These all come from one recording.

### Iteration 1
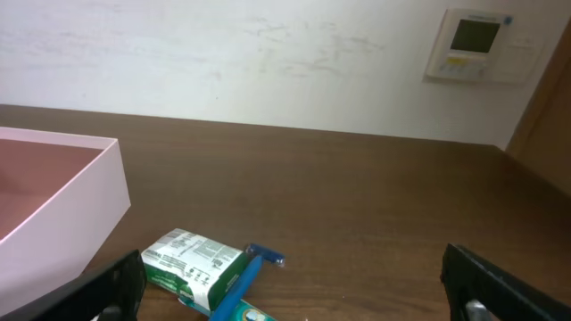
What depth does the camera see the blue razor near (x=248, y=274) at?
26.0 centimeters

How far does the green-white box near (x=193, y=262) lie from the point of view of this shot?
25.1 centimeters

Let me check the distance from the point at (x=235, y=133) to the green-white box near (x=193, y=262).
35.8 centimeters


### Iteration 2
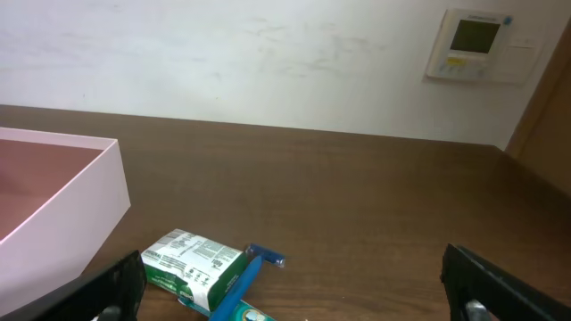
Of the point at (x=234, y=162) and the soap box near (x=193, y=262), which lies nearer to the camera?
The soap box near (x=193, y=262)

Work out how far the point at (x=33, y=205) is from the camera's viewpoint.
33.6 centimeters

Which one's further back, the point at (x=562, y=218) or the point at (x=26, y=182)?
The point at (x=562, y=218)

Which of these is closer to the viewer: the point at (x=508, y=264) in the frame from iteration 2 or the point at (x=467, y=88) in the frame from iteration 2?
The point at (x=508, y=264) in the frame from iteration 2

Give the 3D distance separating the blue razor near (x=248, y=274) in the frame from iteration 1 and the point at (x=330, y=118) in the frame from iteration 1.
43.5 centimeters

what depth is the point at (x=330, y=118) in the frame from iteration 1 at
62.7 centimeters

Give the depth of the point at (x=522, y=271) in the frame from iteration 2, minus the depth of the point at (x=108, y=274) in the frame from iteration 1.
26.2 centimeters

